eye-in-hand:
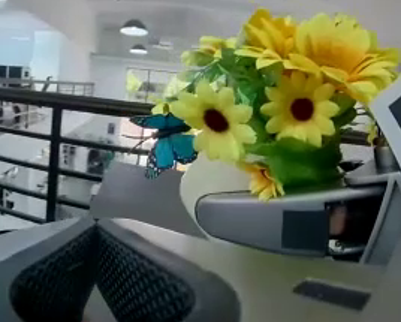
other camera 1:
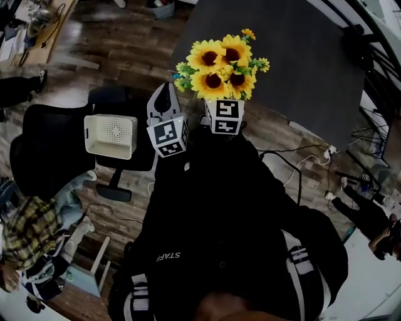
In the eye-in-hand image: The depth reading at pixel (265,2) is 522.7 cm.
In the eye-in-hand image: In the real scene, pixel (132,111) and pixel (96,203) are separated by 49.0 cm, point to point.
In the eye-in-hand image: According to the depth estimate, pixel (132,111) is 99.5 cm from the camera.
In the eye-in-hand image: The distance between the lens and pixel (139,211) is 69.9 cm.
